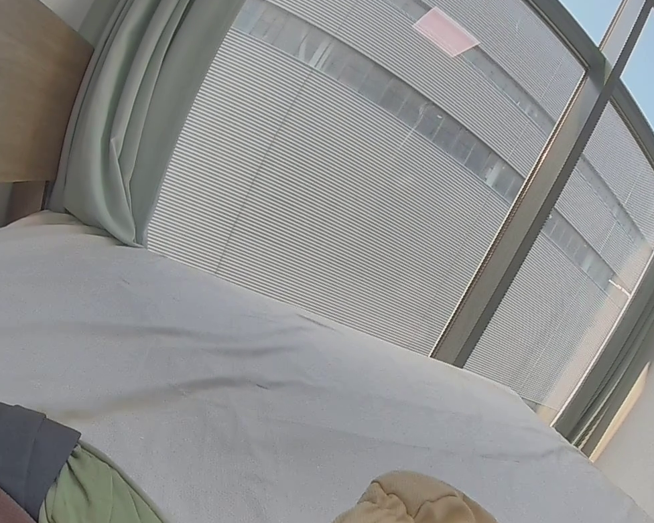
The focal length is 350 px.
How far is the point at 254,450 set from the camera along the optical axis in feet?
1.277

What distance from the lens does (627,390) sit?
4.766 ft

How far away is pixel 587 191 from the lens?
4.756 ft

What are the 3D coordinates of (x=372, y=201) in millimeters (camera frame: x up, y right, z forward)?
(228, 163, 1329)

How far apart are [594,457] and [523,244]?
1.423m

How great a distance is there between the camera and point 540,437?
911 millimetres

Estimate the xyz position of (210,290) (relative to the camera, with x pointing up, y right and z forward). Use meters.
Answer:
(-0.068, -0.307, 0.922)

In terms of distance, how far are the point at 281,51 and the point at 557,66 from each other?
1.231m

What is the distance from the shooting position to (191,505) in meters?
0.273

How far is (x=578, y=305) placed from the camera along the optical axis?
5.121ft

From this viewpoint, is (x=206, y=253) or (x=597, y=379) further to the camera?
(x=597, y=379)

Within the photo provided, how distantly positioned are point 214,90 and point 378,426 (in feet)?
3.656

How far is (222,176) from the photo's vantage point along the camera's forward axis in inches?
46.78

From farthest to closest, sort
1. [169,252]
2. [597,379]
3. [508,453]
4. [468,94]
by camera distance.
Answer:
[597,379] > [468,94] > [169,252] > [508,453]

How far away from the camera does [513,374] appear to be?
1536 mm

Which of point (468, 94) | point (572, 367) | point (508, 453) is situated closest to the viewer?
point (508, 453)

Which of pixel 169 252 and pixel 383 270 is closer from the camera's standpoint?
pixel 169 252

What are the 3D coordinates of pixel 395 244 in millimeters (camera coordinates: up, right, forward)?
(71, 266, 1381)

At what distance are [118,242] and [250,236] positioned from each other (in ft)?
1.411

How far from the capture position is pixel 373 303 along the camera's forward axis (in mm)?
1401

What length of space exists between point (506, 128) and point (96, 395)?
5.347ft

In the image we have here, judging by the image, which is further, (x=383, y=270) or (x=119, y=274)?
(x=383, y=270)

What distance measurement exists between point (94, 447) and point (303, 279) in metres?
1.057
